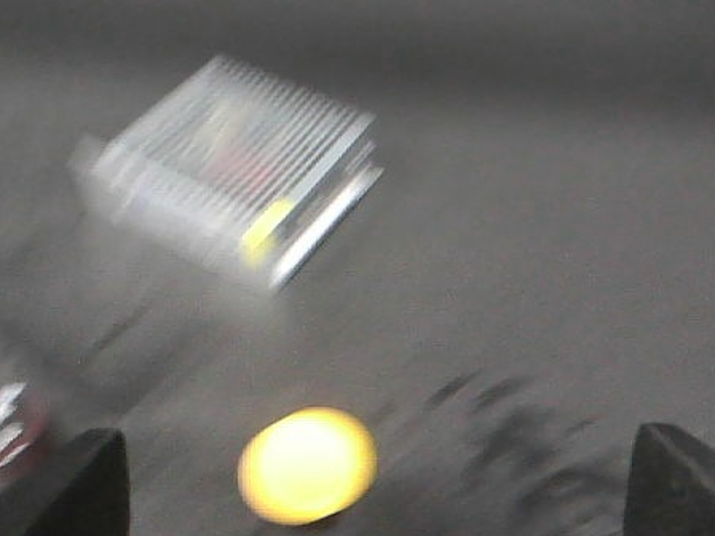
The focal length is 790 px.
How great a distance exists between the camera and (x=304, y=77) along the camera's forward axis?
0.546 metres

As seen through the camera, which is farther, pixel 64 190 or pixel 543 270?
pixel 64 190

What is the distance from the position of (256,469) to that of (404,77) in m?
0.350

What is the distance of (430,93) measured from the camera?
1.763ft

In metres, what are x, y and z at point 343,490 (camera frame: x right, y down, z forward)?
(-0.005, 0.077, 0.271)

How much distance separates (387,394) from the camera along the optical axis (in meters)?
0.377

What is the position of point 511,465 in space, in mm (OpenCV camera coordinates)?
(69, 89, 353)

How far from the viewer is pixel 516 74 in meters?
0.554

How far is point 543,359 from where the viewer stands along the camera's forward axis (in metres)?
0.391

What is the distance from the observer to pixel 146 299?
41.6cm

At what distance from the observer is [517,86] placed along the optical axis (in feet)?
1.786

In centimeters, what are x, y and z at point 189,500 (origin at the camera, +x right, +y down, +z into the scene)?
(-7.2, 10.0, 34.1)

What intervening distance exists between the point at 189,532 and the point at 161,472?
0.031 metres

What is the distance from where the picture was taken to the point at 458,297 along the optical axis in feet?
1.371

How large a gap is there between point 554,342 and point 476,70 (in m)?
0.237

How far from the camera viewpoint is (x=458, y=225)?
0.453m

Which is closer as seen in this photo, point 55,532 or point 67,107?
point 55,532

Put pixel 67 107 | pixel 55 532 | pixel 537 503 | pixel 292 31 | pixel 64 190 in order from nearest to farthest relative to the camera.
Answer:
pixel 55 532 → pixel 537 503 → pixel 64 190 → pixel 67 107 → pixel 292 31

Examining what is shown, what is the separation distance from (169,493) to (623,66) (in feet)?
1.383

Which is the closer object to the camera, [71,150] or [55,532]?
[55,532]

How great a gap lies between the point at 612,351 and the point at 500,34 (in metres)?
0.290

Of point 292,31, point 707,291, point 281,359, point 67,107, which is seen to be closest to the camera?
point 281,359

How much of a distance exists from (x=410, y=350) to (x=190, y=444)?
0.115 metres
